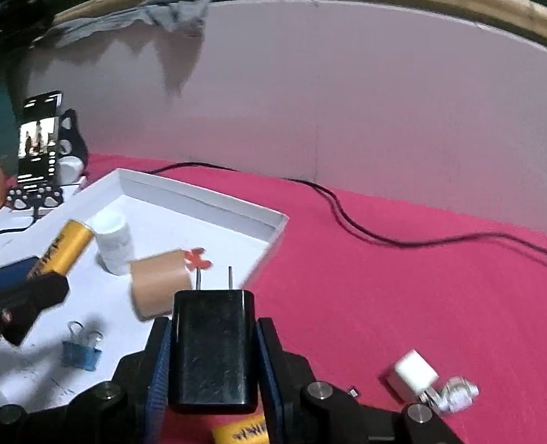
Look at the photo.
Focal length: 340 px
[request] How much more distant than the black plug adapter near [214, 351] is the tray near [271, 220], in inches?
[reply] 9.7 in.
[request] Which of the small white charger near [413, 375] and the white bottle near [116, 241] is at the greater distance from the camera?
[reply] The white bottle.
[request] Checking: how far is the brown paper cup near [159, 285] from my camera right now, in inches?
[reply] 9.9 in.
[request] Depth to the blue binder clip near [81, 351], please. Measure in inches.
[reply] 8.8 in.
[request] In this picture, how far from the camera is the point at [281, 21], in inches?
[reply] 13.8 in.
